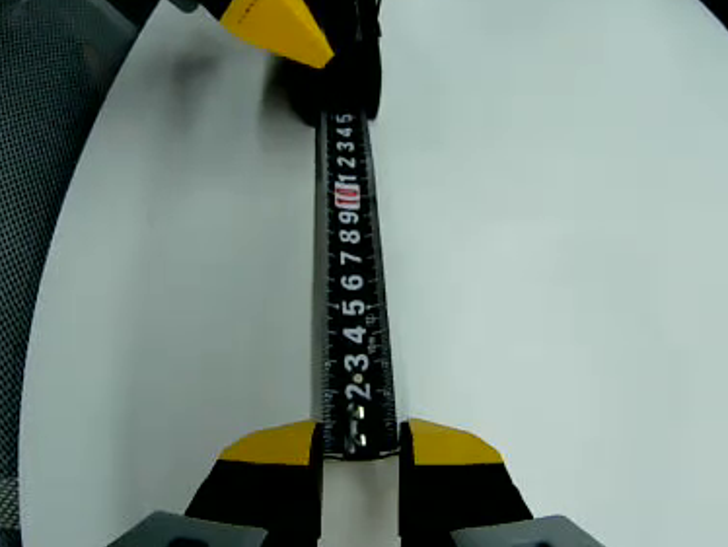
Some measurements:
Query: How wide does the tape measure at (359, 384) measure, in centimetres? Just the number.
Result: 2.2
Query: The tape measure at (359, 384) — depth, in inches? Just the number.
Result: 4.6
